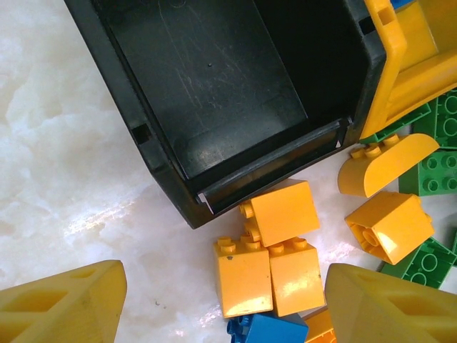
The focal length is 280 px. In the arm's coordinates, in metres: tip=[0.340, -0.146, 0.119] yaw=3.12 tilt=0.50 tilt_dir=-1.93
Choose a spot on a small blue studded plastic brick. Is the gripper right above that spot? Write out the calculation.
Small blue studded plastic brick: at (259, 328)
Where the gripper would land: (199, 224)
Gap right in the picture ≈ 0.035 m
Gap up in the picture ≈ -0.060 m
Picture right, in the arm's axes = (cos(yaw), sin(yaw)) = (cos(3.12), sin(3.12)) = (-1.000, 0.022)
Picture up, in the arm's axes = (-sin(yaw), cos(yaw)) = (-0.022, -1.000)
Move = gap right × picture right + gap up × picture up = 0.035 × (-1.000, 0.022) + (-0.060) × (-0.022, -1.000) = (-0.034, 0.061) m
Target = tip + move = (0.340, -0.146) + (-0.034, 0.061) = (0.306, -0.085) m
Distance to move = √((-0.034)² + 0.061²) = 0.070 m
Lined up (within 0.02 m)? 0.070 ≥ 0.02, so no
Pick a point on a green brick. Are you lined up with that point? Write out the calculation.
Green brick: at (427, 266)
Where the gripper would land: (199, 224)
Gap right in the picture ≈ 0.168 m
Gap up in the picture ≈ -0.031 m
Picture right, in the arm's axes = (cos(yaw), sin(yaw)) = (cos(3.12), sin(3.12)) = (-1.000, 0.022)
Picture up, in the arm's axes = (-sin(yaw), cos(yaw)) = (-0.022, -1.000)
Move = gap right × picture right + gap up × picture up = 0.168 × (-1.000, 0.022) + (-0.031) × (-0.022, -1.000) = (-0.167, 0.035) m
Target = tip + move = (0.340, -0.146) + (-0.167, 0.035) = (0.173, -0.111) m
Distance to move = √((-0.167)² + 0.035²) = 0.171 m
Lined up (within 0.02 m)? 0.171 ≥ 0.02, so no
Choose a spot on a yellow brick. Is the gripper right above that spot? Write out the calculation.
Yellow brick: at (294, 261)
Where the gripper would land: (199, 224)
Gap right in the picture ≈ 0.057 m
Gap up in the picture ≈ -0.019 m
Picture right, in the arm's axes = (cos(yaw), sin(yaw)) = (cos(3.12), sin(3.12)) = (-1.000, 0.022)
Picture up, in the arm's axes = (-sin(yaw), cos(yaw)) = (-0.022, -1.000)
Move = gap right × picture right + gap up × picture up = 0.057 × (-1.000, 0.022) + (-0.019) × (-0.022, -1.000) = (-0.057, 0.020) m
Target = tip + move = (0.340, -0.146) + (-0.057, 0.020) = (0.283, -0.126) m
Distance to move = √((-0.057)² + 0.020²) = 0.060 m
Lined up (within 0.02 m)? 0.060 ≥ 0.02, so no
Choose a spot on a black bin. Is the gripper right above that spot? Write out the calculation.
Black bin: at (235, 93)
Where the gripper would land: (199, 224)
Gap right in the picture ≈ 0.024 m
Gap up in the picture ≈ 0.093 m
Picture right, in the arm's axes = (cos(yaw), sin(yaw)) = (cos(3.12), sin(3.12)) = (-1.000, 0.022)
Picture up, in the arm's axes = (-sin(yaw), cos(yaw)) = (-0.022, -1.000)
Move = gap right × picture right + gap up × picture up = 0.024 × (-1.000, 0.022) + 0.093 × (-0.022, -1.000) = (-0.026, -0.092) m
Target = tip + move = (0.340, -0.146) + (-0.026, -0.092) = (0.314, -0.238) m
Distance to move = √((-0.026)² + (-0.092)²) = 0.096 m
Lined up (within 0.02 m)? 0.096 ≥ 0.02, so no
